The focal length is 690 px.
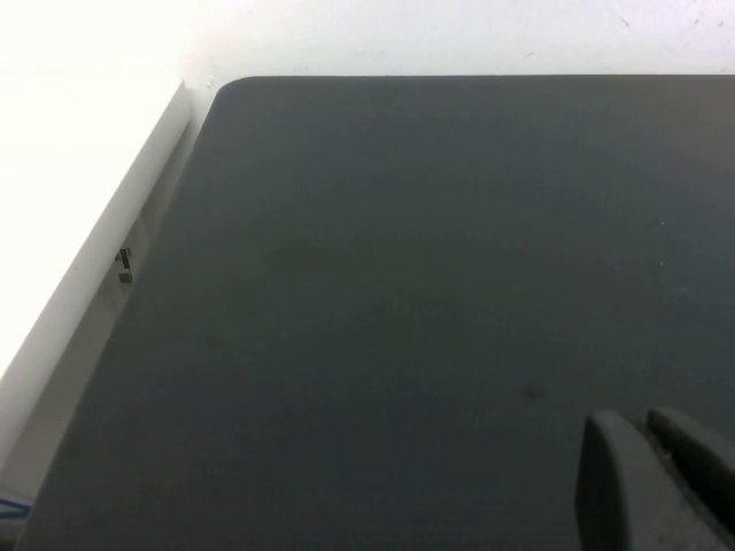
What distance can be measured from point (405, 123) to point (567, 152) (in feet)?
0.411

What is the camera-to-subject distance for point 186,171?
0.498 meters

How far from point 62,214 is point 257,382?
210 mm

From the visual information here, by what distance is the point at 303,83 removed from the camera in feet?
1.998

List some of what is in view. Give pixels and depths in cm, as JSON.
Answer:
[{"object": "white ledge", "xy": [80, 207], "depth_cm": 46.5}]

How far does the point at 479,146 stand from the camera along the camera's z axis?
0.514 meters

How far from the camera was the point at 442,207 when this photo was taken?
0.455 metres

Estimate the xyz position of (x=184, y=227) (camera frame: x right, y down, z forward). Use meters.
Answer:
(-0.114, -0.036, 0.444)

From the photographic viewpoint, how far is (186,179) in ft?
1.602

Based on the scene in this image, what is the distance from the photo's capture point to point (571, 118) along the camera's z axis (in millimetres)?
542

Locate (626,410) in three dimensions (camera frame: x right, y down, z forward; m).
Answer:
(0.121, 0.058, 0.322)

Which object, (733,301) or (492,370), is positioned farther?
(733,301)

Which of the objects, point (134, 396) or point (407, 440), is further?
point (134, 396)

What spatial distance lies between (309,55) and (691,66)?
0.332 m

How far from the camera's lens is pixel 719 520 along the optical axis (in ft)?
0.270

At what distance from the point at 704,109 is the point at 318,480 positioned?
1.442 feet

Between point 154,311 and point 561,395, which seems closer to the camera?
point 561,395

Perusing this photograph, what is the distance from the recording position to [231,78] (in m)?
0.635
